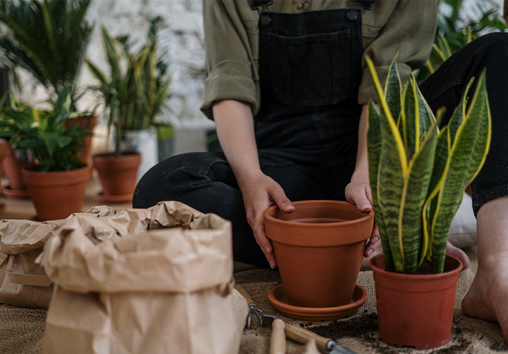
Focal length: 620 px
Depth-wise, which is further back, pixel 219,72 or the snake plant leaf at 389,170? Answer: pixel 219,72
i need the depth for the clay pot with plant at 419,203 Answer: about 0.85 m
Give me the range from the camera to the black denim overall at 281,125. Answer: about 1.40 m
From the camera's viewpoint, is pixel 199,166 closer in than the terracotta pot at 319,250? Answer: nope
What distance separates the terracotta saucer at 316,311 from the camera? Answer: about 1.01 m
